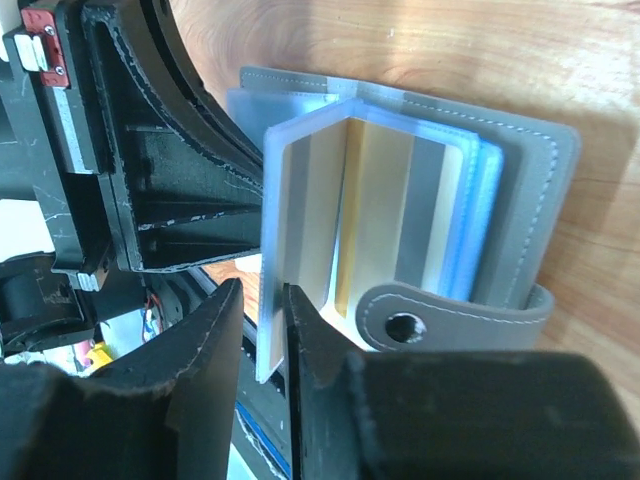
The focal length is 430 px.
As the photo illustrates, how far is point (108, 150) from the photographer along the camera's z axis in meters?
0.130

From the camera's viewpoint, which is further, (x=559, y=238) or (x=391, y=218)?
(x=391, y=218)

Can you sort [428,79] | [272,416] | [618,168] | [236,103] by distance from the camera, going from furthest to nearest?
[272,416]
[236,103]
[428,79]
[618,168]

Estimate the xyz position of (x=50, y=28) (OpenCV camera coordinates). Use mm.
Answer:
(-70, -55, 104)

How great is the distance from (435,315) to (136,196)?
0.108 meters

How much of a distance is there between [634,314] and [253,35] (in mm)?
189

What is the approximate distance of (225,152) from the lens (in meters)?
0.151

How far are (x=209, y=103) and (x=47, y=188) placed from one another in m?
0.067

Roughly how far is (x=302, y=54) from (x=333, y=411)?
0.181 meters

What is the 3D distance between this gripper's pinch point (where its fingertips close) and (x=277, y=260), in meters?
0.015

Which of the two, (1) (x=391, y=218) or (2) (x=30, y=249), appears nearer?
(1) (x=391, y=218)

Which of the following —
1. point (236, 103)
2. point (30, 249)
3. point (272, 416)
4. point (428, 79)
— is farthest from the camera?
point (30, 249)

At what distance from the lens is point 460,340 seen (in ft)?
0.403

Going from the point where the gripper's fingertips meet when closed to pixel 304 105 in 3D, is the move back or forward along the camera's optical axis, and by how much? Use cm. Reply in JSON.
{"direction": "forward", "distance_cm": 2.8}

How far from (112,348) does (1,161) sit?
2.241 ft

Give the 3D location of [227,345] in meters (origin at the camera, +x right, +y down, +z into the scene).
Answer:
(-0.021, 0.024, 0.095)

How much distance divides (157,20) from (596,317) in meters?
0.161

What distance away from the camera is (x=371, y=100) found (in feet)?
0.517

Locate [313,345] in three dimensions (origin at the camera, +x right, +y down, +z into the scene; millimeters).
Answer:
(-2, 22, 88)

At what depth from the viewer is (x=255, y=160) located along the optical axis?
0.170 metres

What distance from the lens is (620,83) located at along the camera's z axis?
10.8cm

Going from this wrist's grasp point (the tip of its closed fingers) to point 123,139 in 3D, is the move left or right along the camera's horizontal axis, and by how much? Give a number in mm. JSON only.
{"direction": "left", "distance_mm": 43}

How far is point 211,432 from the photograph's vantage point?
7.3 cm

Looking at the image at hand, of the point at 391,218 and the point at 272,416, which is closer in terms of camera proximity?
the point at 391,218

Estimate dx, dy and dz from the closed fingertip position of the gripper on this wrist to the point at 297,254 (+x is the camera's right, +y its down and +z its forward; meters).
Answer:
(0.012, -0.012, 0.004)

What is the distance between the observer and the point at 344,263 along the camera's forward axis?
0.598 ft

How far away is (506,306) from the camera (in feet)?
0.445
